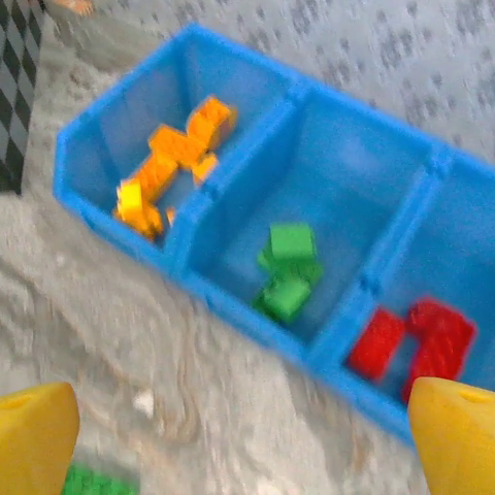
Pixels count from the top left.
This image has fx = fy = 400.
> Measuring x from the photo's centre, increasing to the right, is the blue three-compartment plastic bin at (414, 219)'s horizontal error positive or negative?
positive
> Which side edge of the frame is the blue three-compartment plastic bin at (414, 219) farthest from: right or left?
left
